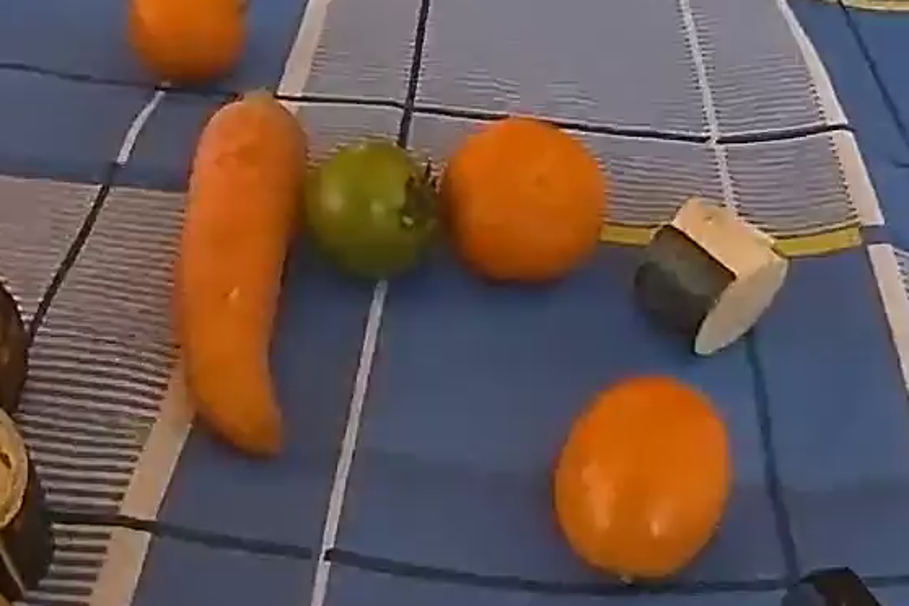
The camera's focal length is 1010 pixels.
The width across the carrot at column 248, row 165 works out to 0.024 m.
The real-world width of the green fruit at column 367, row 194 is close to 0.031 m.
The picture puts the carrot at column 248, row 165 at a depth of 0.238 m.
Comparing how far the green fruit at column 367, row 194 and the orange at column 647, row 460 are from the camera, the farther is the green fruit.
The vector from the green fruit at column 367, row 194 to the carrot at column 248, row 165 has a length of 0.030 m.
